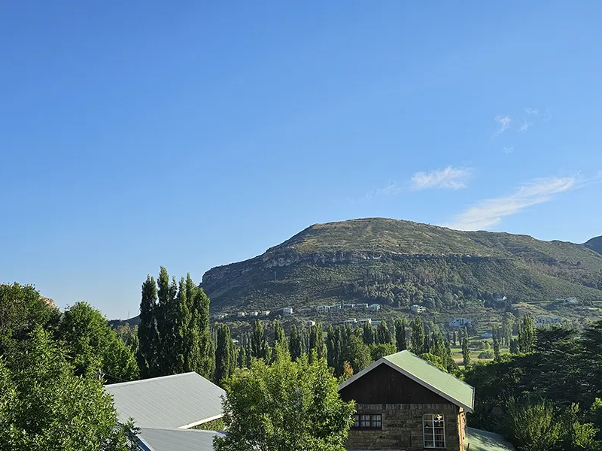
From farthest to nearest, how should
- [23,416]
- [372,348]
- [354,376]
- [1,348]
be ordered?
[372,348] > [1,348] > [354,376] > [23,416]

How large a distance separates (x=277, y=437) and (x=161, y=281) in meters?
39.6

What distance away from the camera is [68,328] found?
48630 millimetres

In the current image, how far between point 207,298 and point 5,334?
53.5 ft

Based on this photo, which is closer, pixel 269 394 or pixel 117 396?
pixel 269 394

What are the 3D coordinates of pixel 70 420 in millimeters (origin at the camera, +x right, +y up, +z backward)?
(-4578, -3933, -11098)

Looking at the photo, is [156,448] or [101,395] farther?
[156,448]

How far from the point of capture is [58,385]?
1141 cm

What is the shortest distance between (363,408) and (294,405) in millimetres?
14237

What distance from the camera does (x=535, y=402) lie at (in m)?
37.8

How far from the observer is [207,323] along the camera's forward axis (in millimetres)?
49791

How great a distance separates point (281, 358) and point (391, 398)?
14.2 metres

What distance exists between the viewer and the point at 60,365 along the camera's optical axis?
1191 centimetres

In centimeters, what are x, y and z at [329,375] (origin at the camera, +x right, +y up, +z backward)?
(73, -369, -1275)

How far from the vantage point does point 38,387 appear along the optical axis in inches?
441

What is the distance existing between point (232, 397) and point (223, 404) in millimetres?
421

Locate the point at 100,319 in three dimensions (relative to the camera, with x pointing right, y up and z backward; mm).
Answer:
(-18802, -8918, -52108)

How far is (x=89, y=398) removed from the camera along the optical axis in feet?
38.9

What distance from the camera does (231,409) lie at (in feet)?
40.3

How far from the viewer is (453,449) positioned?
2302 cm

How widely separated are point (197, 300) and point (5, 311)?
14803 mm

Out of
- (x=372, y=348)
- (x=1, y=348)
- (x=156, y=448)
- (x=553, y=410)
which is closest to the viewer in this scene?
(x=156, y=448)
